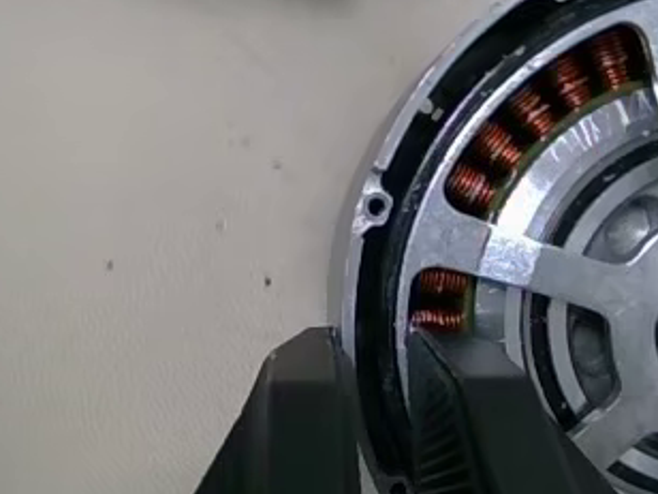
- How far away from the viewer does pixel (586,309) sit?
A. 108 millimetres
B. 53 millimetres
- A
- the depth at pixel (7,13)?
A. 273 millimetres
B. 121 millimetres
C. 181 millimetres
D. 410 millimetres
- B
- Let me know the depth of pixel (189,161).
A. 126 millimetres
B. 257 millimetres
- A
- Distance of pixel (359,180) from the lens?
A. 22 millimetres
B. 40 millimetres
C. 133 millimetres
D. 73 millimetres
- C
- I need the actual distance from pixel (586,309) to pixel (466,172), not the on-screen one.
A. 23 millimetres
B. 12 millimetres
- A
- Depth reading at pixel (543,330)?
A. 57 millimetres
B. 30 millimetres
C. 110 millimetres
D. 16 millimetres
- C
- So how far is pixel (189,161) from pixel (543,330)?
A. 56 millimetres
B. 40 millimetres
- A
